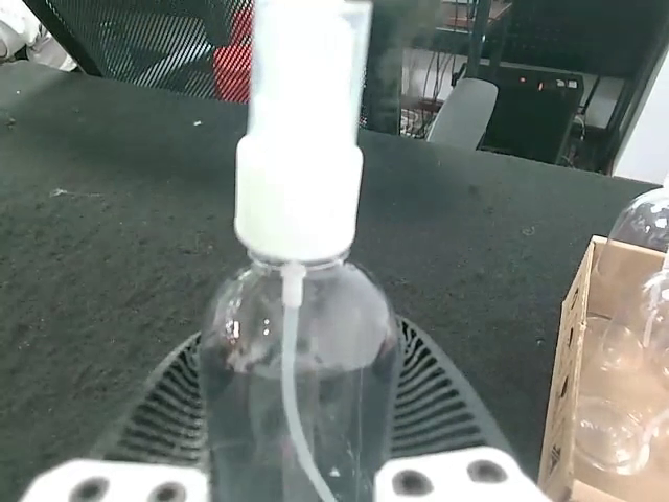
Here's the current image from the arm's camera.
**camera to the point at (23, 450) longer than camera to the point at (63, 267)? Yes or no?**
No.

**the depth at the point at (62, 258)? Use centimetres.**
33.6 cm.

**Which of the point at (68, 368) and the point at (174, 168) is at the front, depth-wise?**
The point at (68, 368).

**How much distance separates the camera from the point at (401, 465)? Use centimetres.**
7.8 cm.

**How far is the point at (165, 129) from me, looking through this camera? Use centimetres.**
49.4 cm.

